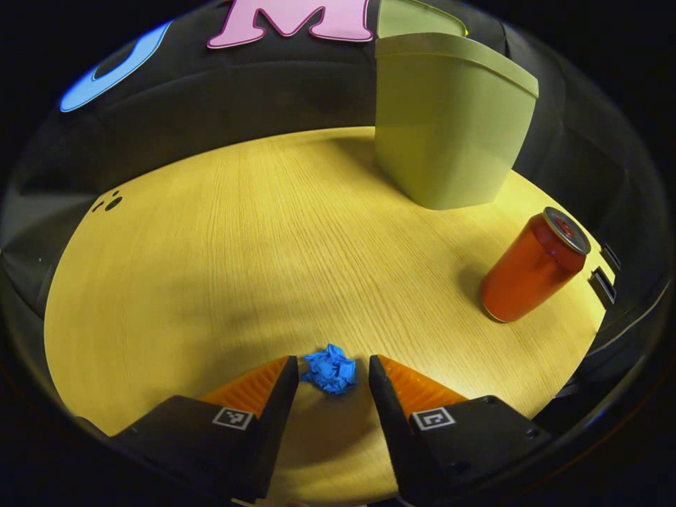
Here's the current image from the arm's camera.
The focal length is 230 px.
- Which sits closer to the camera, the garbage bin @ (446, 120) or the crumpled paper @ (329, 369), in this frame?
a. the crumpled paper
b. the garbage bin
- a.
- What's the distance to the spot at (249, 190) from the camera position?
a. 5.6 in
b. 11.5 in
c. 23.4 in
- b.
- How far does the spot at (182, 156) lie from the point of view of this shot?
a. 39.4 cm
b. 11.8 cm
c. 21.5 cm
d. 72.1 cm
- a.
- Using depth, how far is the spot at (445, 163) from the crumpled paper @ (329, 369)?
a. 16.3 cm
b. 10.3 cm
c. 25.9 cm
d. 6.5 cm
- c.
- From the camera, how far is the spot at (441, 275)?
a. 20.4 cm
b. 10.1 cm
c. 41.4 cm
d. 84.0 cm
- a.
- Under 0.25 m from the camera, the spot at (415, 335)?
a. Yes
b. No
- a.
